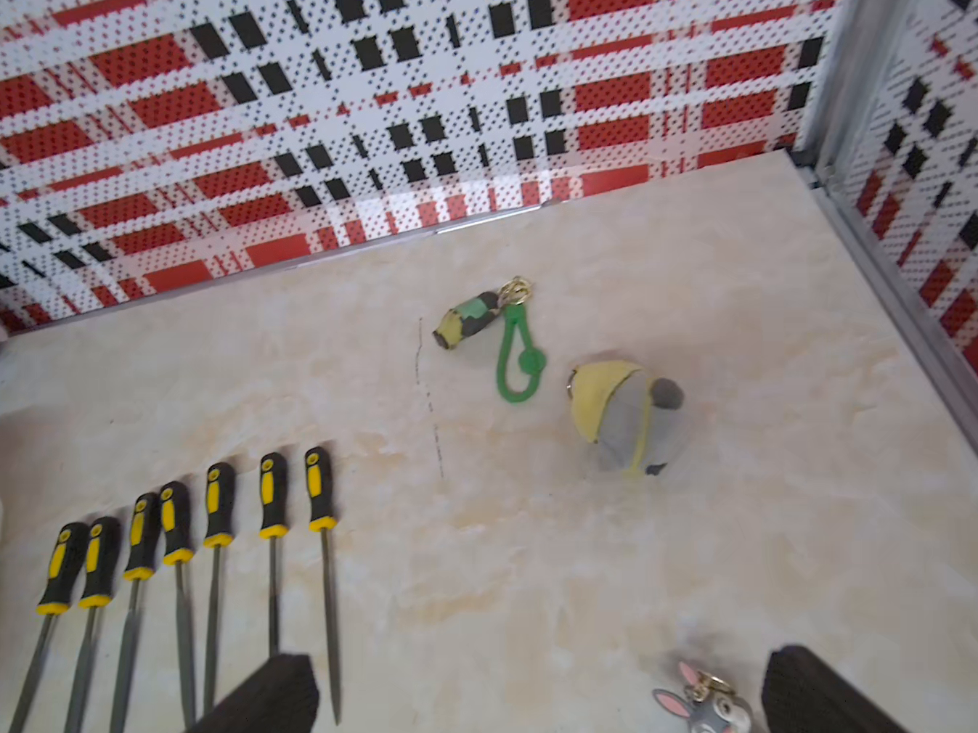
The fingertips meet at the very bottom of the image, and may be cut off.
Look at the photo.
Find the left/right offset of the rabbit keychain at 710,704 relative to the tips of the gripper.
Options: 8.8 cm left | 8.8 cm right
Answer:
8.8 cm right
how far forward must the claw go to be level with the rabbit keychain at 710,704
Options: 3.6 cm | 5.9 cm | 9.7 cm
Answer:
9.7 cm
